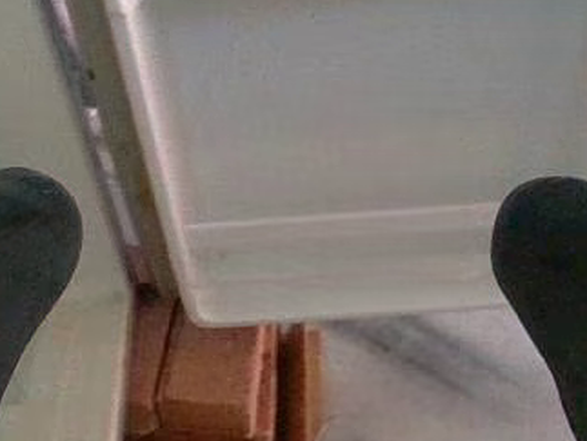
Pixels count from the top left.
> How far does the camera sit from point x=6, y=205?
Point x=6, y=205 sits about 0.084 m away.
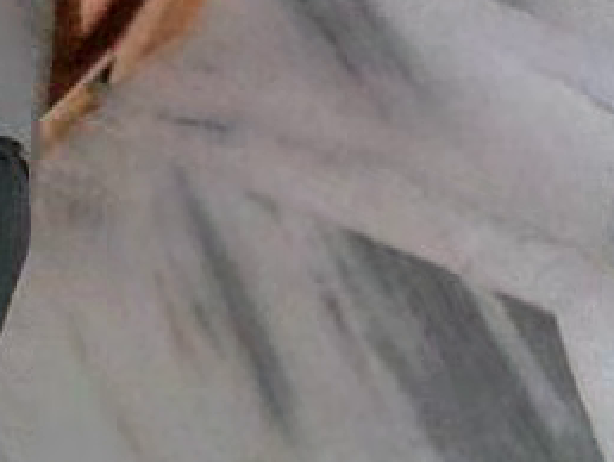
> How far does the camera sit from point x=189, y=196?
Point x=189, y=196 sits about 0.880 m away.
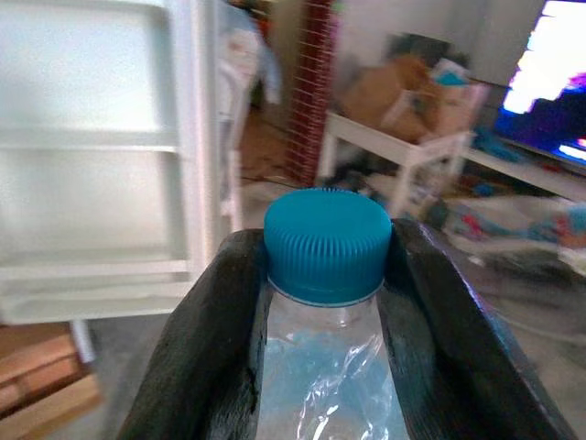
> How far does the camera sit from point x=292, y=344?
Point x=292, y=344 sits about 0.094 m away.
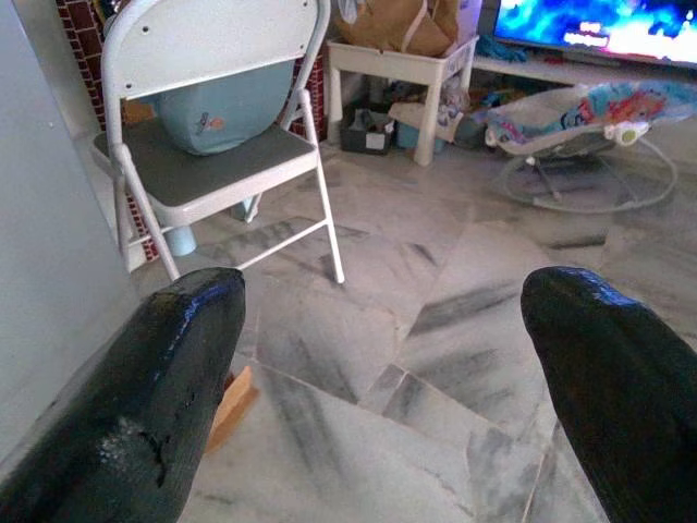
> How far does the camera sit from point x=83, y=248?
Point x=83, y=248 sits about 0.626 m away.
